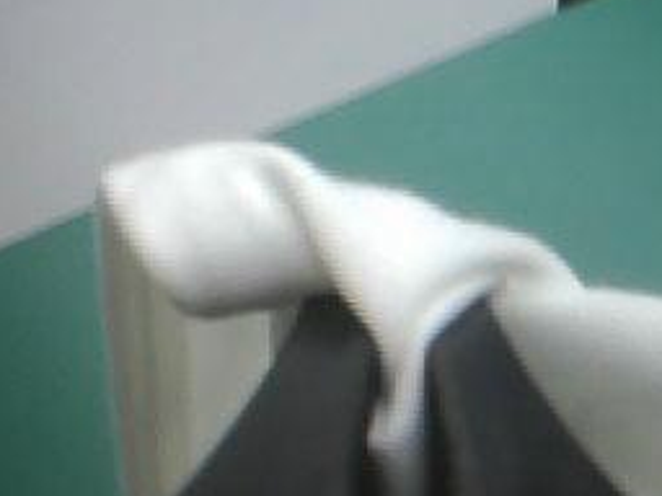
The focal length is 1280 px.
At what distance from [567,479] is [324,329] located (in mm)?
28

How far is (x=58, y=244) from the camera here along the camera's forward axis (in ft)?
2.841

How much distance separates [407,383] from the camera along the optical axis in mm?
103

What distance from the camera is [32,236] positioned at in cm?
87.6

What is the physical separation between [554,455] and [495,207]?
0.727 m

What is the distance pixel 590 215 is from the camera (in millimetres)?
790

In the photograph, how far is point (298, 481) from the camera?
0.282 feet

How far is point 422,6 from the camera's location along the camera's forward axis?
2.342m

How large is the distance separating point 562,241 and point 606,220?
0.031 m

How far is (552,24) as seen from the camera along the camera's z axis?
3.038ft

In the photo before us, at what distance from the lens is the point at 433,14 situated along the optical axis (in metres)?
2.317

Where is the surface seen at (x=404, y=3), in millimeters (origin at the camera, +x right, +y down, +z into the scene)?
(137, -456, 2360)

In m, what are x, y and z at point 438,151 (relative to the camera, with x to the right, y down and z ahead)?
(0.072, -0.064, 0.857)

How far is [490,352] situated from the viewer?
10.2 centimetres

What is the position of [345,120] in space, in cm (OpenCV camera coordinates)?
(1.0, -8.9, 89.6)
